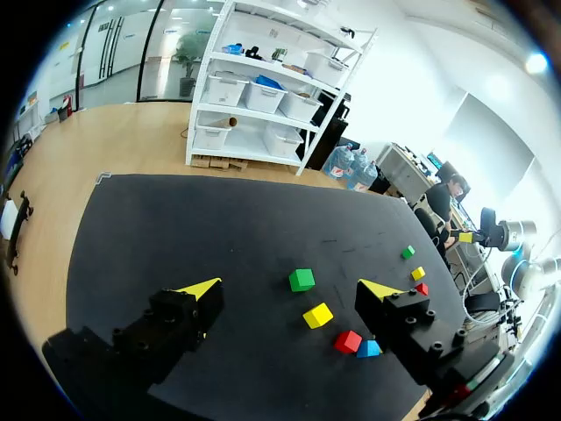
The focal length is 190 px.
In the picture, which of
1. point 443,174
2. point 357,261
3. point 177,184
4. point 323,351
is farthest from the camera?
point 443,174

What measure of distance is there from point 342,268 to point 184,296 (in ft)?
1.147

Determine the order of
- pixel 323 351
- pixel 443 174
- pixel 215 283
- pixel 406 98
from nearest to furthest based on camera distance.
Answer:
1. pixel 215 283
2. pixel 323 351
3. pixel 406 98
4. pixel 443 174

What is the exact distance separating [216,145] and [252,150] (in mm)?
353

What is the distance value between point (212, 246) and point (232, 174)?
1.351 meters

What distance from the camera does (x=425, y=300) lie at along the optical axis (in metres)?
0.057

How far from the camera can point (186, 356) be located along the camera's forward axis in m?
0.160

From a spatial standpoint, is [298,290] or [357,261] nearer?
[298,290]

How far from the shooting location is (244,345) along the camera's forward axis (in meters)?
0.206

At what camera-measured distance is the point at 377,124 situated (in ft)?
7.079

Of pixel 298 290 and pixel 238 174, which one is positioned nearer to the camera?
pixel 298 290

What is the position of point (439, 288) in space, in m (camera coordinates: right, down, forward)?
(0.554, 0.274, 0.468)

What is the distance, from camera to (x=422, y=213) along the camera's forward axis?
4.544 ft

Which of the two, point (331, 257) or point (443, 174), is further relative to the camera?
point (443, 174)

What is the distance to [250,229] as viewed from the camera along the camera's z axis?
0.344m

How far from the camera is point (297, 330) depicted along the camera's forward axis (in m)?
0.250

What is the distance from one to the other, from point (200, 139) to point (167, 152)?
42.8 cm

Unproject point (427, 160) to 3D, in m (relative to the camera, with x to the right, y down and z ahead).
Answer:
(2.361, -0.927, 2.401)

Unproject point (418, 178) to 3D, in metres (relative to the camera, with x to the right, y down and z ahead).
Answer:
(2.175, -0.603, 2.504)

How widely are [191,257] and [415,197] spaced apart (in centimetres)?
333.5

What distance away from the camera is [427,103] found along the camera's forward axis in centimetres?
191.9

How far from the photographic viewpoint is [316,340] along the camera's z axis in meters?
0.245

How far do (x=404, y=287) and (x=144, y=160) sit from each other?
1910 millimetres
